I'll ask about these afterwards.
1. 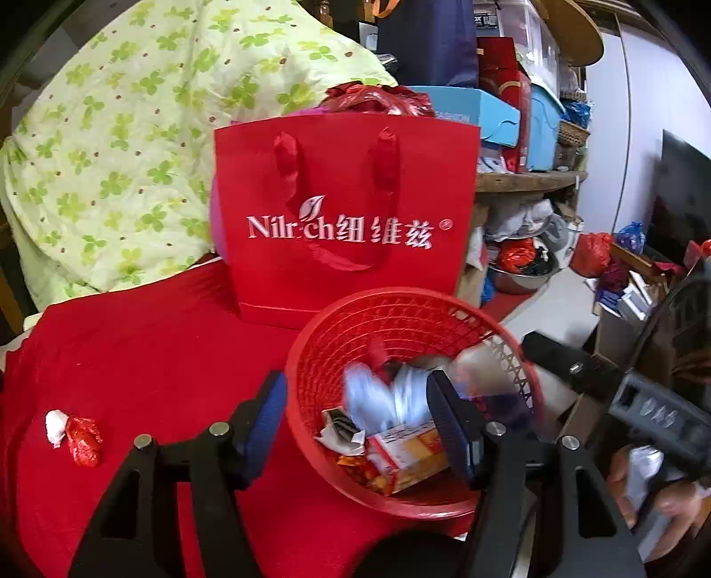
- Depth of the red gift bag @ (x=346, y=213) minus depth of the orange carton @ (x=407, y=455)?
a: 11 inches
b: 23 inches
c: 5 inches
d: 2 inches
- c
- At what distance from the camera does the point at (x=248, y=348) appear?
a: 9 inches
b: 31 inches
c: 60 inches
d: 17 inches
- d
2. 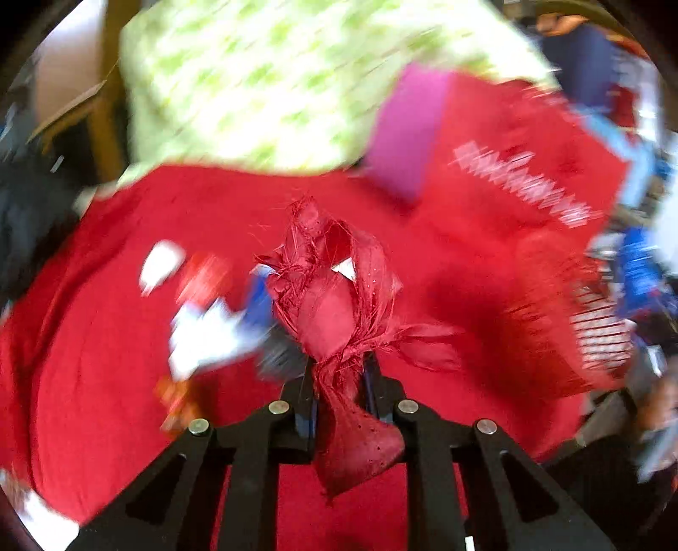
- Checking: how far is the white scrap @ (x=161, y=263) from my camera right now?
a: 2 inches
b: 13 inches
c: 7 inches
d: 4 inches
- b
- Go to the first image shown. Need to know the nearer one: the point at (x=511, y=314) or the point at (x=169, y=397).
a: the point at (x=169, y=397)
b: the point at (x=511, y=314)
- a
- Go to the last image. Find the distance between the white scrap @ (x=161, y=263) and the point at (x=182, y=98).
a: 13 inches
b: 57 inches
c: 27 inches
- c
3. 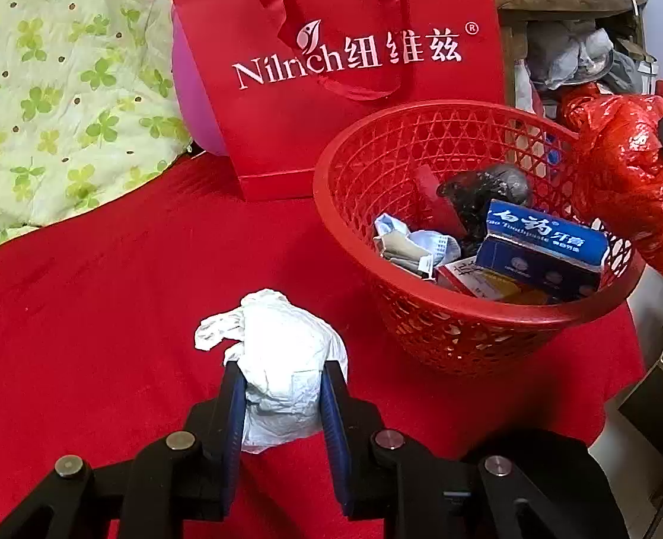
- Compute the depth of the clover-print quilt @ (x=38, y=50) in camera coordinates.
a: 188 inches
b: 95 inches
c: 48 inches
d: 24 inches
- d
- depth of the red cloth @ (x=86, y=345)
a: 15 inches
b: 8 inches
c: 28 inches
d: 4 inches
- a
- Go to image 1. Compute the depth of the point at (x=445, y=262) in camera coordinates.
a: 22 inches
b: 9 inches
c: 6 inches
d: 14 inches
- d
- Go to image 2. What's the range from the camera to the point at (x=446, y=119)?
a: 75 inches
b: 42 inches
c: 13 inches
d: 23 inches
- c
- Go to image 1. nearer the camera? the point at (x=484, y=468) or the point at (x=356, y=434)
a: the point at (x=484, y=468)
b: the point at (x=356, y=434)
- a
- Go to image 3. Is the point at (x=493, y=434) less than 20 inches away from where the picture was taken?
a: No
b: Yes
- b
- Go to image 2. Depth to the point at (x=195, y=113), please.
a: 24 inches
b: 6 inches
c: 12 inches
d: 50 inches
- a
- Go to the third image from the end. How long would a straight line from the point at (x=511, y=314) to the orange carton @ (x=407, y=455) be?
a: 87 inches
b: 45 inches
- b
